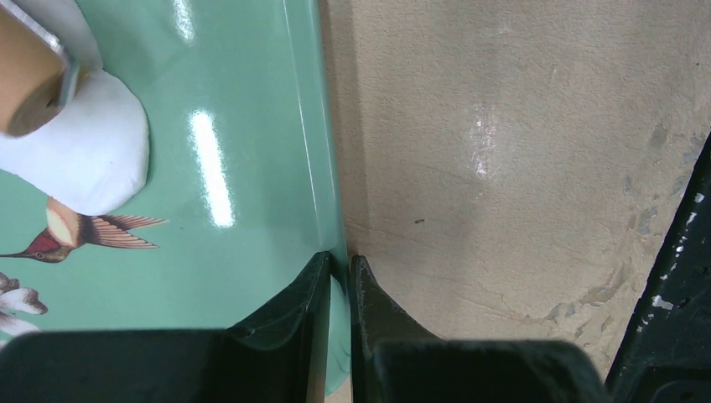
Determine the distance from point <317, 91> to point <478, 260>. Measure in mm. No need to be exact. Write numbers in words.
ninety-eight millimetres
Order point <527, 152> and point <506, 295> by distance to the camera: which is closest?
point <527, 152>
Looking at this photo, is point <20, 263> or point <317, 91> farther from where the picture was taken?
point <20, 263>
Is it more than 72 millimetres from the camera to point <486, 178>? Return a boolean.
true
Which is the more distant of point <478, 260> and point <358, 134>?
point <478, 260>
